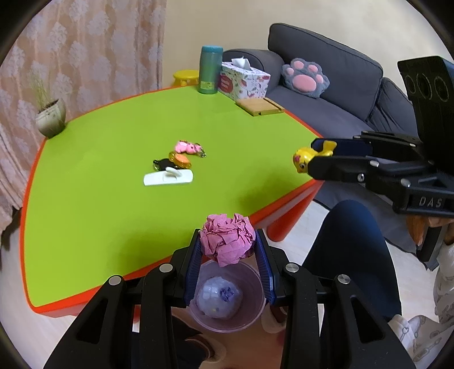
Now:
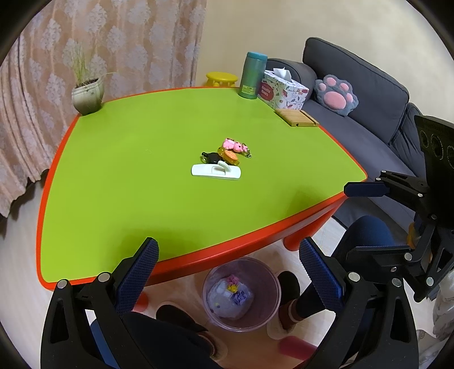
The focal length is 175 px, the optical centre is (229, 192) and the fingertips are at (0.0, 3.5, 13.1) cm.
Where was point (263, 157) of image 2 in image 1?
[219, 154]
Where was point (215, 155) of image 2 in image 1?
[166, 161]
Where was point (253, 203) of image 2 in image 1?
[206, 205]
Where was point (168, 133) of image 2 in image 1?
[124, 145]
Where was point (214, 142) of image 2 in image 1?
[168, 147]
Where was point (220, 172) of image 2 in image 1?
[172, 178]
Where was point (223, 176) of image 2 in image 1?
[175, 182]
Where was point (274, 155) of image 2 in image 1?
[232, 150]
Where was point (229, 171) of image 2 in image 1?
[180, 176]
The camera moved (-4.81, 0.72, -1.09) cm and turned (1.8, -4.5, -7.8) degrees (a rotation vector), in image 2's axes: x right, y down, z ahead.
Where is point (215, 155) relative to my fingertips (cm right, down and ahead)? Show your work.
In image 1: (166, 161)
Lens distortion: too large to triangulate
Depth ≈ 27.4 cm
Right of the camera = (x - centre x) · depth / focal length = (215 - 229) · 27.4 / 175 = -2.2 cm
Down from the camera = (y - centre y) · depth / focal length = (155 - 192) · 27.4 / 175 = -5.8 cm
Offset = (right, down, depth) - fingertips = (-2.2, -5.8, 27.4) - (0.0, 3.5, 13.1) = (-2.2, -9.3, 14.3) cm
Between the fingers? no
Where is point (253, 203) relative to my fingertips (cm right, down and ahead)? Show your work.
In image 1: (206, 205)
Lens distortion: small
With the camera's turn undone = (206, 205) rotated by (-1.8, 4.5, 7.8) degrees = (218, 208)
Shift in x = 218 - 253 = -35 px
Pixels from centre = 218 - 229 = -11 px
Depth = (focal length · move right - pixels from centre · move ahead) / shift = (175 · (-4.81) - (-11) · (-1.09)) / (-35) = (-841.75 - 11.99) / (-35) = -853.74 / (-35) = 24.4 cm
Right of the camera = (x - centre x) · depth / focal length = (253 - 229) · 24.4 / 175 = 3.3 cm
Down from the camera = (y - centre y) · depth / focal length = (203 - 192) · 24.4 / 175 = 1.5 cm
Offset = (right, down, depth) - fingertips = (3.3, 1.5, 24.4) - (0.0, 3.5, 13.1) = (3.3, -2.0, 11.3) cm
Between the fingers? no
